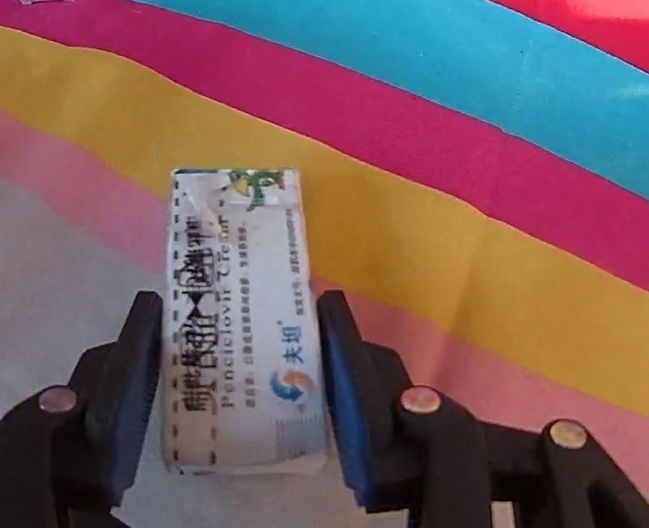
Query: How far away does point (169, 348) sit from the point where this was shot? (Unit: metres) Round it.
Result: 0.12 metres
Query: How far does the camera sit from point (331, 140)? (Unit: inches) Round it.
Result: 7 inches
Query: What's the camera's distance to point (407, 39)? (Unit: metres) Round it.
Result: 0.19 metres
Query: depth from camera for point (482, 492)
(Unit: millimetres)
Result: 66 millimetres
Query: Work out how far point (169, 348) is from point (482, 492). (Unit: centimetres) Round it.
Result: 8 centimetres
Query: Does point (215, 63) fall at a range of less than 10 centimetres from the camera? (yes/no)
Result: No
